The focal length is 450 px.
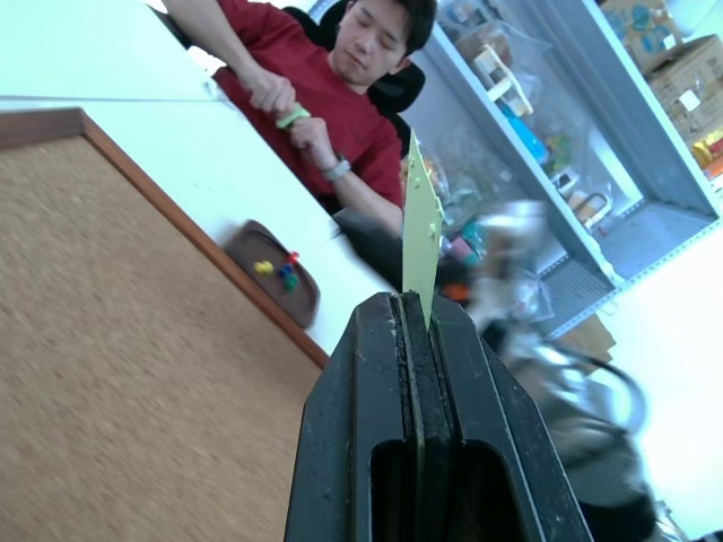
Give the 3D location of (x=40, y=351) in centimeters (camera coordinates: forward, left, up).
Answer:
(14.7, 10.7, -2.6)

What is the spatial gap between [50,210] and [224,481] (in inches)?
5.43

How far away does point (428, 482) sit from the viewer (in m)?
0.061

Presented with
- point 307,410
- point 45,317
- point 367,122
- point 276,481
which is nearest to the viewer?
point 307,410

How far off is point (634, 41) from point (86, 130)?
1.478 meters

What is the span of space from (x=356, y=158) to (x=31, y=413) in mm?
968

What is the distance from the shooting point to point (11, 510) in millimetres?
116

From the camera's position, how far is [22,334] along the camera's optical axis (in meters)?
0.144

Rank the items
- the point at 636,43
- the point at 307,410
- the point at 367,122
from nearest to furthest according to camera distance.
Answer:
the point at 307,410 → the point at 367,122 → the point at 636,43

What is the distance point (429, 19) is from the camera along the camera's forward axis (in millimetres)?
946

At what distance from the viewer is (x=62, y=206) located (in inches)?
7.82

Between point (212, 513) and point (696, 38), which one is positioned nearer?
point (212, 513)

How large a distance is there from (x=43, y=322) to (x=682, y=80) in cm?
162.2

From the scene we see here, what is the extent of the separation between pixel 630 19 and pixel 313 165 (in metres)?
1.031

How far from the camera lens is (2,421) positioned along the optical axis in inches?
4.96

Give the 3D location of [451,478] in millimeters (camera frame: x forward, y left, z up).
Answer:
(61, -12, -28)

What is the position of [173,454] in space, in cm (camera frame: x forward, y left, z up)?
(16.9, 7.2, -6.9)

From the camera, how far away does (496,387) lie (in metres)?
0.065

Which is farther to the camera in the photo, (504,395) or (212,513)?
(212,513)

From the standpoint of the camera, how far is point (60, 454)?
0.439 ft

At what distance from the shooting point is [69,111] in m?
0.240

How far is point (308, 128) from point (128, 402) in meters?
0.789

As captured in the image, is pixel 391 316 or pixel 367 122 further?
pixel 367 122
